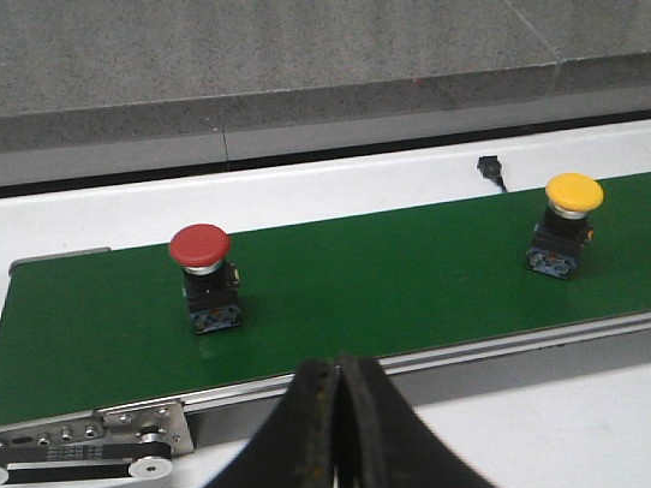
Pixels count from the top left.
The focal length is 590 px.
Should the operator aim the camera further right or left to push the yellow button at (572,191) out of the frame sooner?
left
If the yellow button at (572,191) started tipping sideways toward the red button at (198,245), which side of the yellow button at (572,191), left or right as the camera sees it, would need a brace?
left
